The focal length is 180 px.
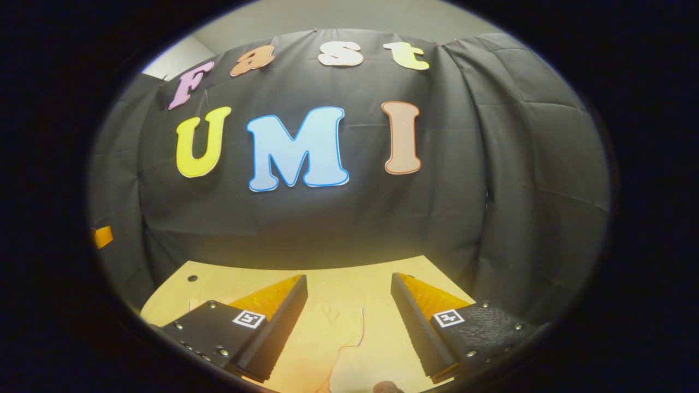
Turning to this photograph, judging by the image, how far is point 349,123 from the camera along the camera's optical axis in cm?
56.0

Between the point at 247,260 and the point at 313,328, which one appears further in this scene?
the point at 247,260

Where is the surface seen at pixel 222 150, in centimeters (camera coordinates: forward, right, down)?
(51.3, -48.7, -22.0)

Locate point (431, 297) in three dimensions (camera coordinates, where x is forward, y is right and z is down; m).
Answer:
(0.090, 0.054, 0.072)

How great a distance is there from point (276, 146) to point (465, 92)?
3.004 ft

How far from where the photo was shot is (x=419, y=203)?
0.620 metres

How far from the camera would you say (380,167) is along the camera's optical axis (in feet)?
1.917

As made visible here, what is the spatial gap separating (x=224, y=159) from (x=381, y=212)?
625mm

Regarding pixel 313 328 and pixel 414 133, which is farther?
pixel 414 133

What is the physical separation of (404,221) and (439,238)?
17.6 centimetres

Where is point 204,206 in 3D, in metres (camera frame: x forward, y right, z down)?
(0.508, -0.567, 0.021)

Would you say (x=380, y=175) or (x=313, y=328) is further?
(x=380, y=175)

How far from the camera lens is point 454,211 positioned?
1.976ft

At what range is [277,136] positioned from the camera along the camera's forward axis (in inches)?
21.12

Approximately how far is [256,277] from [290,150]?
540 mm

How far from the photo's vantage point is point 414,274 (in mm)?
529

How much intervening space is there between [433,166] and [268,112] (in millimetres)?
676

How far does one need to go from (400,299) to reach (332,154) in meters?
0.527

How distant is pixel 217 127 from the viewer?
49.1 centimetres

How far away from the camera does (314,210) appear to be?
56.6cm

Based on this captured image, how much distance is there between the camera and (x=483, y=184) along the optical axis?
0.572 metres
